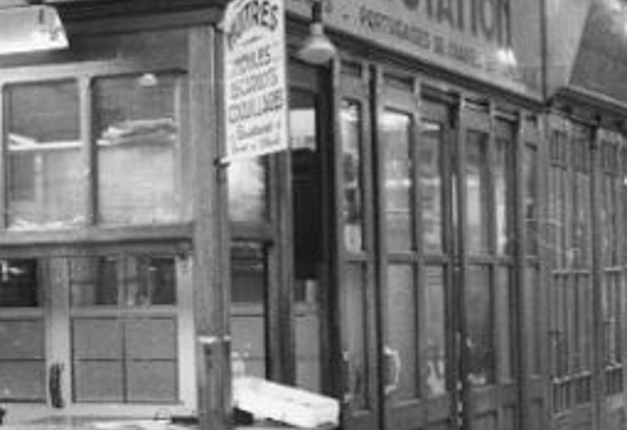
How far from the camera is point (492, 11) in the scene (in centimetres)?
946

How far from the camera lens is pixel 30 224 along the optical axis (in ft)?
21.4

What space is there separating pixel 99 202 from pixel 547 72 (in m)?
4.61

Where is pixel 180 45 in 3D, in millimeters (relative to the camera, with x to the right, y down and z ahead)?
(-505, -645, 6288)

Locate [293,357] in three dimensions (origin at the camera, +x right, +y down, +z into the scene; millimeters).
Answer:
(-79, 580, 6705)

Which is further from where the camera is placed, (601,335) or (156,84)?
(601,335)

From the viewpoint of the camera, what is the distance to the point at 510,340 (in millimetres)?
9651

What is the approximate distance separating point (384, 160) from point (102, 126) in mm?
1849

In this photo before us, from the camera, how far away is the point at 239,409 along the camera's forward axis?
20.6ft

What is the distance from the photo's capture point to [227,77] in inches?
244

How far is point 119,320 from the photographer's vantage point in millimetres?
7313

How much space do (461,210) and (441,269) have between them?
0.39 metres

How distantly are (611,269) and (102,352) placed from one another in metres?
5.91

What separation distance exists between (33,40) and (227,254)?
1071 millimetres

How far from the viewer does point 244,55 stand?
6084mm

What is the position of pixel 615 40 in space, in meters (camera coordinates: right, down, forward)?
(2.00, -1.16, 11.28)

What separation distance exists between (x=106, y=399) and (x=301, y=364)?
887mm

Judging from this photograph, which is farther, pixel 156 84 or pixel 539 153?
pixel 539 153

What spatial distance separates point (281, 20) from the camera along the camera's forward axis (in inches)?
237

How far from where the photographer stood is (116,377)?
288 inches
